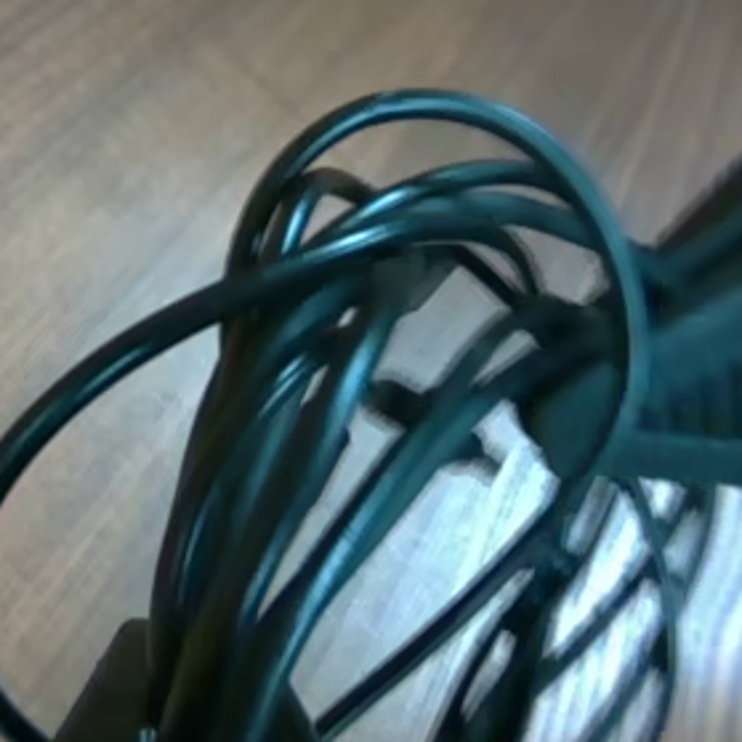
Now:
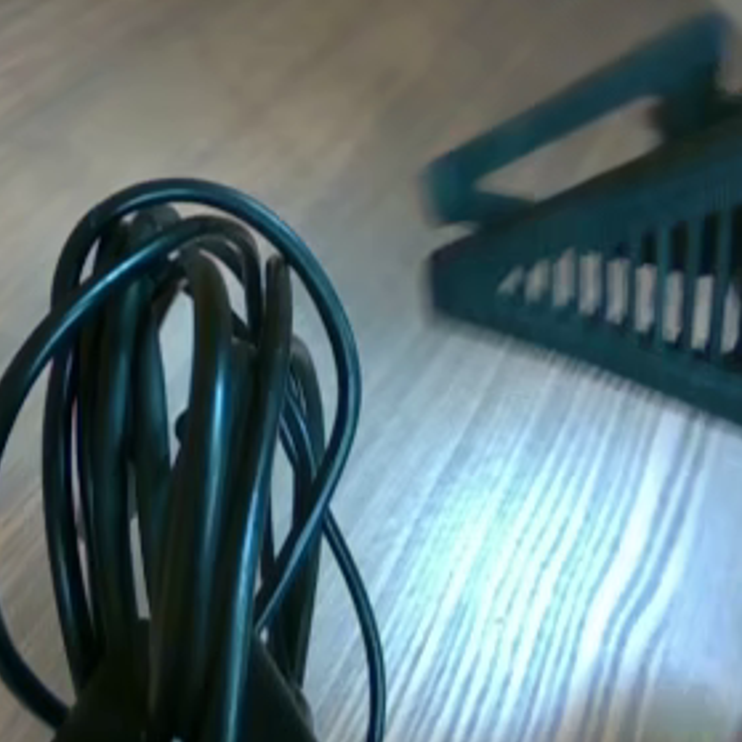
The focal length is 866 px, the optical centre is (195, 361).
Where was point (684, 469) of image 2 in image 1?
out of view
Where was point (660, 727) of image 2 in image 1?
out of view
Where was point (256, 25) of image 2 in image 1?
[285, 21]
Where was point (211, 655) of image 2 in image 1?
on the gripper
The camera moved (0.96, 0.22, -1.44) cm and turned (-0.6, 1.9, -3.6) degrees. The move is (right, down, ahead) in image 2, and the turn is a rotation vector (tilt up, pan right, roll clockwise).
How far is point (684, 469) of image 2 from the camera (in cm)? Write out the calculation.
Match in image 1: out of view, so can't triangulate
Depth by eye ≈ 46.5 cm
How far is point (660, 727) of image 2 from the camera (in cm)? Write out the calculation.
Match in image 1: out of view, so can't triangulate
Depth by eye ≈ 39.0 cm
